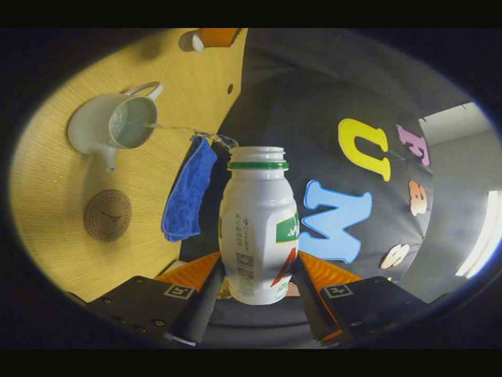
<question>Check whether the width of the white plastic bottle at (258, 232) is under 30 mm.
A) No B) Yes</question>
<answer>A</answer>
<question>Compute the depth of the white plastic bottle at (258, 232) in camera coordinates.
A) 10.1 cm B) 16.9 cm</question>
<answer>A</answer>
